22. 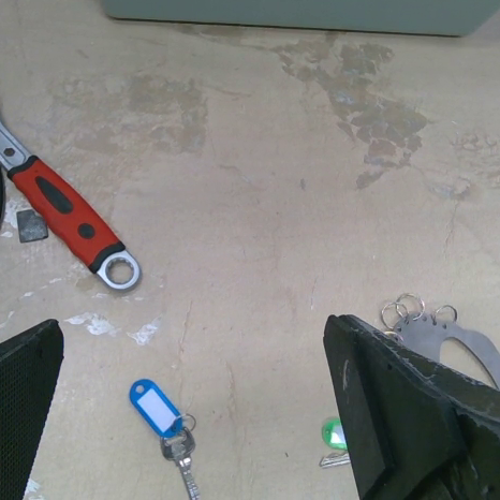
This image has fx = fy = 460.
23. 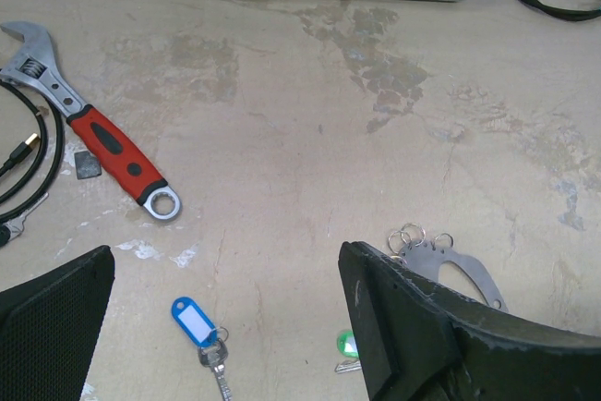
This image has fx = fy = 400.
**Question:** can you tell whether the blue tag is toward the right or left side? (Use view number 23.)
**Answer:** left

